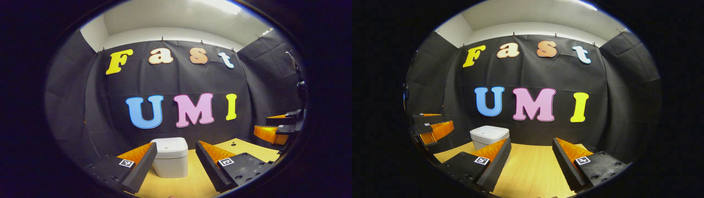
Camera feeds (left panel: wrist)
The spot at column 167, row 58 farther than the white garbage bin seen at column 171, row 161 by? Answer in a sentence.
The difference in camera distance, the spot at column 167, row 58 minus the white garbage bin seen at column 171, row 161, is 43.8 cm.
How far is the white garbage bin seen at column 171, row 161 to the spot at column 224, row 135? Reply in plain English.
Straight-line distance, the white garbage bin seen at column 171, row 161 to the spot at column 224, row 135: 73.3 cm.
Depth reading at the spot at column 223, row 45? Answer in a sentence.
The distance from the camera to the spot at column 223, row 45 is 86.6 cm.
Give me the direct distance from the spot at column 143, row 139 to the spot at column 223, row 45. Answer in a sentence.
Between the spot at column 143, row 139 and the spot at column 223, row 45, the distance is 165.0 cm.
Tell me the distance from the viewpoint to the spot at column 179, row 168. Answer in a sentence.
Seen from the camera, the spot at column 179, row 168 lies at a depth of 32.4 cm.
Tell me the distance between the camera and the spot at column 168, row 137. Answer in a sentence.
Looking through the camera, the spot at column 168, row 137 is about 73.3 cm away.
